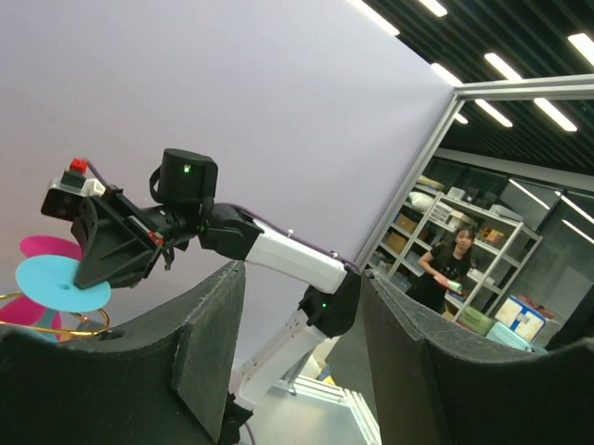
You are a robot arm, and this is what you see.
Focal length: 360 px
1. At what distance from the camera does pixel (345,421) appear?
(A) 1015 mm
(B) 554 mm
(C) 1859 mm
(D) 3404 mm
(A)
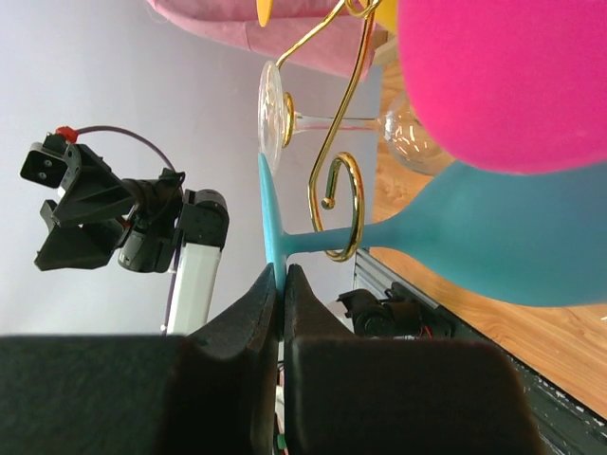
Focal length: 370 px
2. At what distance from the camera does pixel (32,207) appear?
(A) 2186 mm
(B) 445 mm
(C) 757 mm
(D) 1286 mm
(C)
